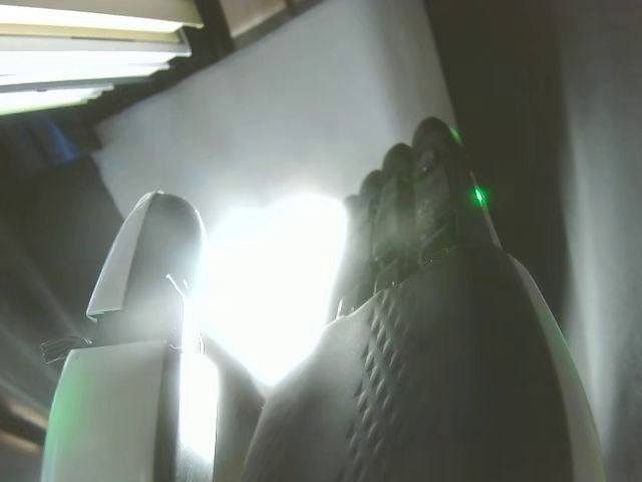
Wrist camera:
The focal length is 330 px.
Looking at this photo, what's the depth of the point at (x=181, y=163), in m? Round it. Approximately 0.49 m.
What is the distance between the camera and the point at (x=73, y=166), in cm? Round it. Approximately 53 cm.
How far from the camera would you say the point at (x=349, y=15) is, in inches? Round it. Approximately 13 in.
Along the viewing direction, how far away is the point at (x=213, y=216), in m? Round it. Approximately 0.52 m.
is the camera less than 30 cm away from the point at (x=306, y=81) No.
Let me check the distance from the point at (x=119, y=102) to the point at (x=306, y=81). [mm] Approximately 285 mm.
